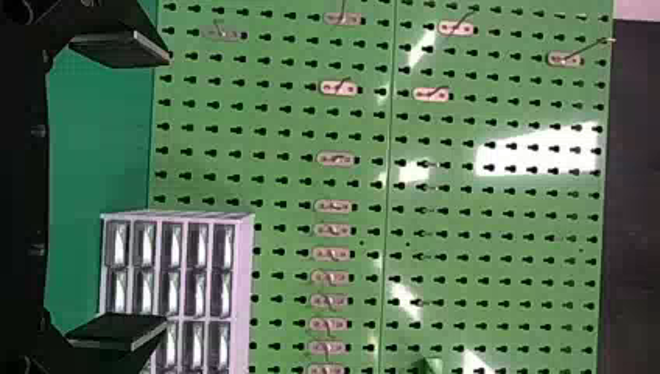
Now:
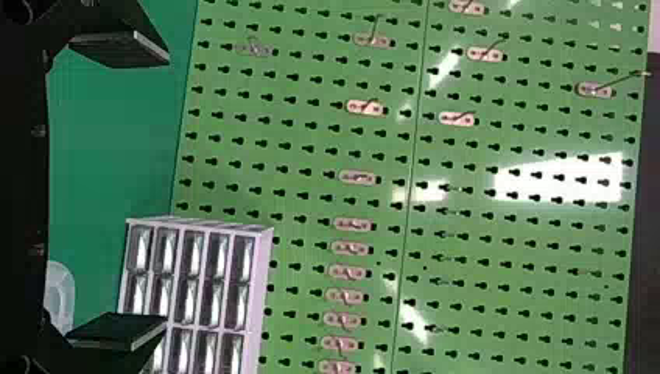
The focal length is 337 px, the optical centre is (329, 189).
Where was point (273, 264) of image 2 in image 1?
[256, 250]
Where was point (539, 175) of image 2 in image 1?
[514, 146]
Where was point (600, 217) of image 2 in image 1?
[573, 184]
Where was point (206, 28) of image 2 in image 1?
[170, 14]
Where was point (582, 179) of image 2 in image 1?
[556, 148]
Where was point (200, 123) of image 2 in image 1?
[171, 113]
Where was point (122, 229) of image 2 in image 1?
[97, 226]
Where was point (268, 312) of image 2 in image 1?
[255, 299]
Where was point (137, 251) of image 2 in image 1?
[115, 246]
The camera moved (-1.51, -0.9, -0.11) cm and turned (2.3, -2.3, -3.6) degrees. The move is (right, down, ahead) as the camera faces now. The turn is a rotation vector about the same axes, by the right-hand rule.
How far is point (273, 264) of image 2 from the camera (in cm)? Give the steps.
Same point in image 1: (256, 250)
Lens distortion: small
Without the rotation = (256, 250) rotated by (-2.3, 2.3, 3.6) degrees = (265, 259)
Parallax in x = 265 - 273 = -8 px, too small to triangulate
Depth ~ 72.3 cm
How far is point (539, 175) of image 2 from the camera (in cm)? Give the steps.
Same point in image 1: (514, 146)
Lens distortion: small
Without the rotation = (514, 146) rotated by (-2.3, 2.3, 3.6) degrees = (533, 171)
Parallax in x = 533 - 539 = -6 px, too small to triangulate
Depth ~ 73.9 cm
